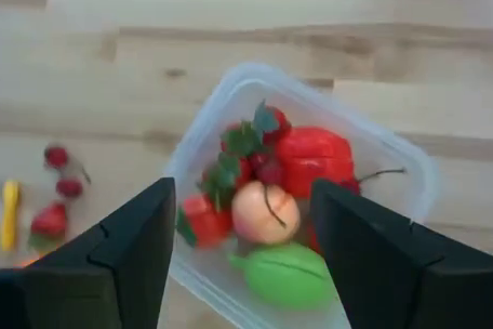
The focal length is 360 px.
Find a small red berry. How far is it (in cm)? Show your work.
Position in the image: (67, 187)
Endpoints: (55, 188), (82, 188)
Apparent size = 82 - 55 = 27 px
True size ~ 2.6 cm
Depth = focal length * true size / apparent size = 360 * 2.6 / 27 = 34.7 cm
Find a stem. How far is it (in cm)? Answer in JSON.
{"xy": [401, 170], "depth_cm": 30.2}
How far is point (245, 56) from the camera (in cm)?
34.6
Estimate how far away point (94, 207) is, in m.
0.344
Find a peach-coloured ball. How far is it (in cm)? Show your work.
Position in the image: (257, 226)
Endpoints: (232, 205), (298, 222)
Apparent size = sqrt((298 - 232)**2 + (222 - 205)**2) = 68 px
True size ~ 5.2 cm
Depth = focal length * true size / apparent size = 360 * 5.2 / 68 = 27.5 cm
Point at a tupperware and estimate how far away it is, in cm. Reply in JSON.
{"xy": [253, 83], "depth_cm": 34.0}
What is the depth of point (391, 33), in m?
0.325
